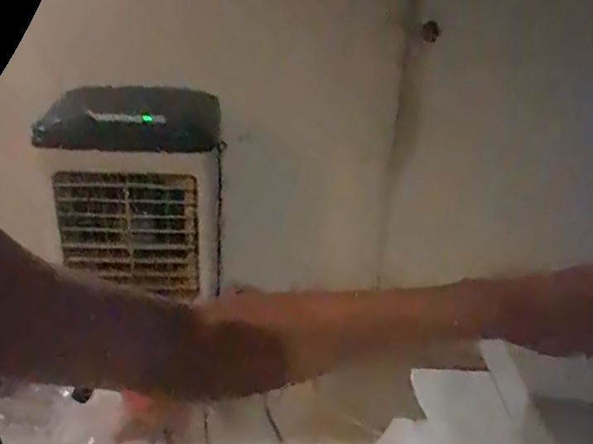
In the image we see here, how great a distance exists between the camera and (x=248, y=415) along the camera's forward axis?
1.63 meters

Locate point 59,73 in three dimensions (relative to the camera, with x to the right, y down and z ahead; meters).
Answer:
(-0.493, -0.309, 1.226)

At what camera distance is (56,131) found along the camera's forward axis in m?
1.25

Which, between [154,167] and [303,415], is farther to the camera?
[303,415]

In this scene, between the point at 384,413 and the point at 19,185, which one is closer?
the point at 19,185

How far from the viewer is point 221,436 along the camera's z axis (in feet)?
5.22

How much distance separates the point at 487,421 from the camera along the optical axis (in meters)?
0.54

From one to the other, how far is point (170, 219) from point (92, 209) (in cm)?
17.0

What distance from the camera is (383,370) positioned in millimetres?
1520

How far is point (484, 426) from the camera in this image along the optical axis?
0.54 m

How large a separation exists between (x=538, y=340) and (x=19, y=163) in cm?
111.9

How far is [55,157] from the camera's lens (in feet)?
4.12

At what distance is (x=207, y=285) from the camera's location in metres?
1.35

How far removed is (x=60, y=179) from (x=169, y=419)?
0.73 metres

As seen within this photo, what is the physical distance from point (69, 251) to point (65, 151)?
220mm

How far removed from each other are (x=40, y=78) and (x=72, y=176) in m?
0.21

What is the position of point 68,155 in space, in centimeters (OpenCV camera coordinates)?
(-48.7, -14.2, 125.8)

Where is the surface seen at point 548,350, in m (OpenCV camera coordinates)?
(0.205, 0.105, 0.479)

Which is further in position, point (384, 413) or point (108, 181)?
point (384, 413)

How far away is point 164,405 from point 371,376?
1.876ft

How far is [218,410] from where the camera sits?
1.63 metres
